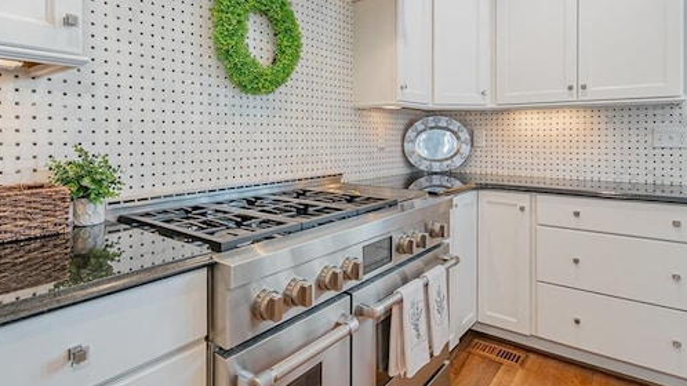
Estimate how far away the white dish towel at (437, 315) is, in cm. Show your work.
Edge pixels: (435, 266), (440, 352)
Physical size ≈ 34.2 cm
Size in the image = √((440 - 435)² + (352 - 266)²) = 86 px
Focal length ≈ 420 px
Depth = focal length · physical size / size in the image = 420 · 34.2 / 86 = 167.0 cm
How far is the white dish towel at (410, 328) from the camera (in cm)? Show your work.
Edge pixels: (415, 279), (412, 377)
Physical size ≈ 34.9 cm
Size in the image = √((415 - 412)² + (377 - 279)²) = 98 px
Depth = focal length · physical size / size in the image = 420 · 34.9 / 98 = 149.6 cm
